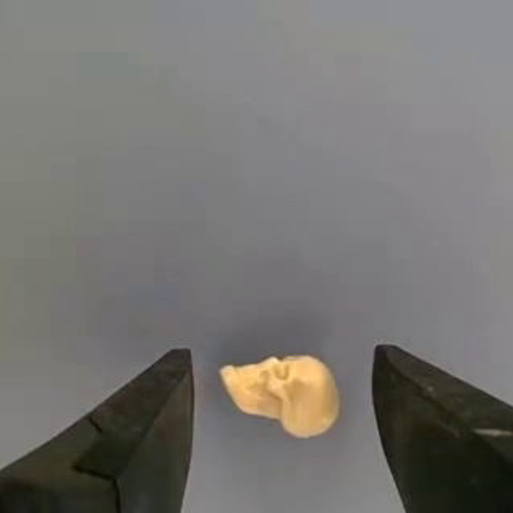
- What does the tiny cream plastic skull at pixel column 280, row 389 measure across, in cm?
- My estimate is 2.1 cm.
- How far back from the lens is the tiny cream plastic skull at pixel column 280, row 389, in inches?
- The tiny cream plastic skull at pixel column 280, row 389 sits about 4.2 in away.
